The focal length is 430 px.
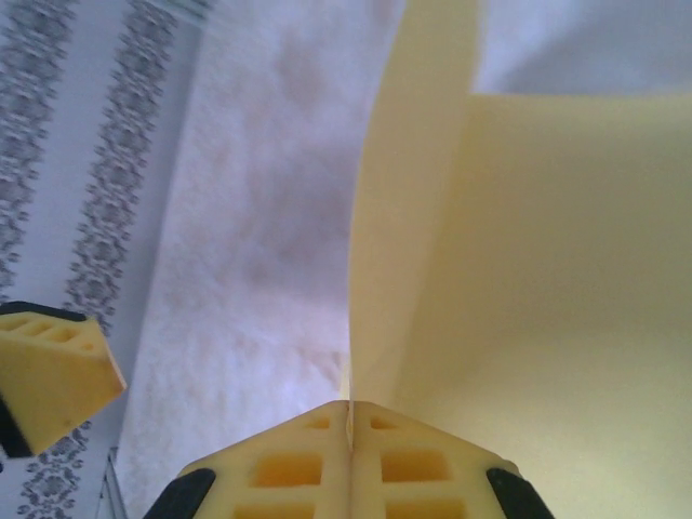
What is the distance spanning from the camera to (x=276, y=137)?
0.351 meters

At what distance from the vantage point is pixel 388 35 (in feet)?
0.796

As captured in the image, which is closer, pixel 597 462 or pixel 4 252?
pixel 597 462

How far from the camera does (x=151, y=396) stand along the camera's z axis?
522mm

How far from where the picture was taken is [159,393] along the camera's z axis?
498mm

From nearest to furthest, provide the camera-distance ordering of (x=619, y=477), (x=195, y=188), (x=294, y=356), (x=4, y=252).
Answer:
(x=619, y=477)
(x=294, y=356)
(x=195, y=188)
(x=4, y=252)

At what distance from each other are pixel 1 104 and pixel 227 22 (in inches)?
12.99

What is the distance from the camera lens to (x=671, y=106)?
120 millimetres

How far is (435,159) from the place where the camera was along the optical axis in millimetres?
187

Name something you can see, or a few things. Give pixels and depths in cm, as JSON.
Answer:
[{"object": "thin paper", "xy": [542, 271], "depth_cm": 13.8}]

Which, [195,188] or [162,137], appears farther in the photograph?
[162,137]

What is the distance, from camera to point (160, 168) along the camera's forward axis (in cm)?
68.9

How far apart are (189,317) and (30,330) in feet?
0.972

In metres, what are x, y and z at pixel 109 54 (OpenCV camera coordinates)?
(-0.360, -0.319, 0.641)

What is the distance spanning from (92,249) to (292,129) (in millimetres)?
473

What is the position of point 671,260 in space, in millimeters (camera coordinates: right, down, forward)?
(87, -1, 113)

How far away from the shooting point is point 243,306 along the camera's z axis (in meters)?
0.341

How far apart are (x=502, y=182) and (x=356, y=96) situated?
0.137 meters
